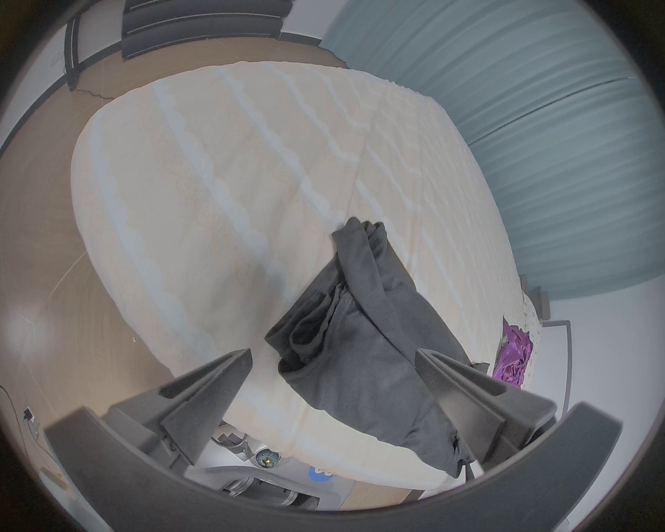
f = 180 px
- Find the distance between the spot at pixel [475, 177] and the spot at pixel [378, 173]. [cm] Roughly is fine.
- It's about 75 centimetres.
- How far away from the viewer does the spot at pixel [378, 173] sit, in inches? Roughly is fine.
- 9 inches, roughly.
